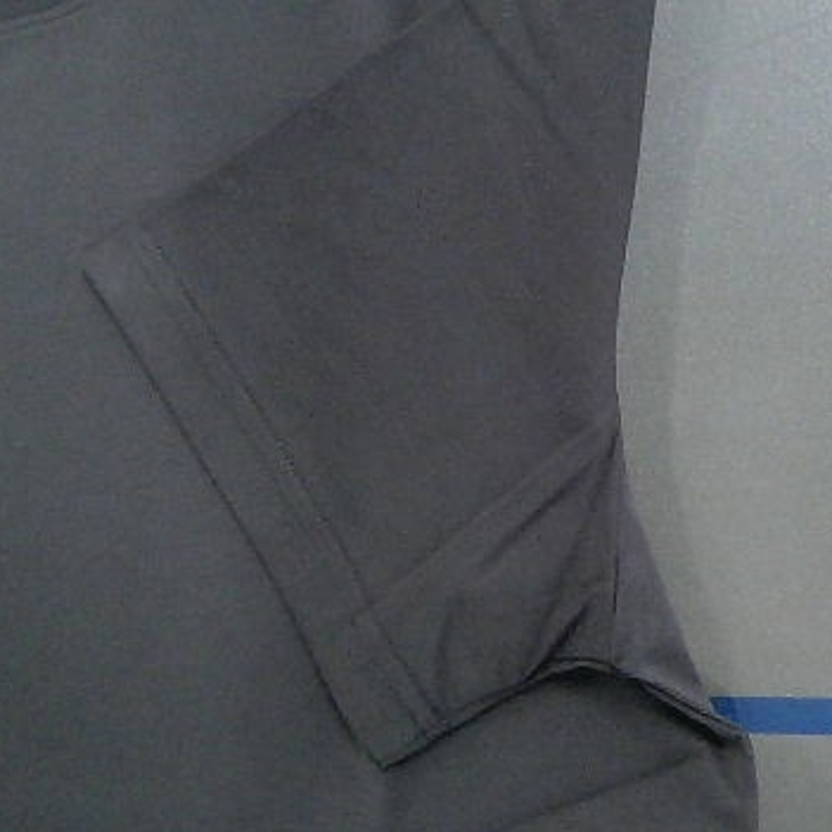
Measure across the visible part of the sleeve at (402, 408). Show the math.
Physical size ≈ 19.9 cm
Edge pixels: (370, 56), (433, 741)
Apparent size = sqrt((433 - 370)^2 + (741 - 56)^2) = 688 px
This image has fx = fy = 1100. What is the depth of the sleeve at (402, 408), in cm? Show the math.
Depth = focal length * physical size / apparent size = 1100 * 19.9 / 688 = 31.8 cm
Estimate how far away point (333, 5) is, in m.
0.33
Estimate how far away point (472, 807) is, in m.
0.30
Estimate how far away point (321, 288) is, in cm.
32.0
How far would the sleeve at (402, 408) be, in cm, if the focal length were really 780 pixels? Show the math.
Depth = focal length * physical size / apparent size = 780 * 19.9 / 688 = 22.6 cm
